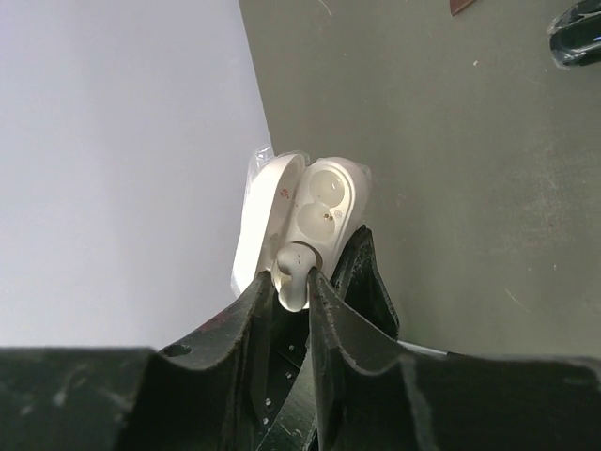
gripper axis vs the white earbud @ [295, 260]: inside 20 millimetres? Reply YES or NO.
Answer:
YES
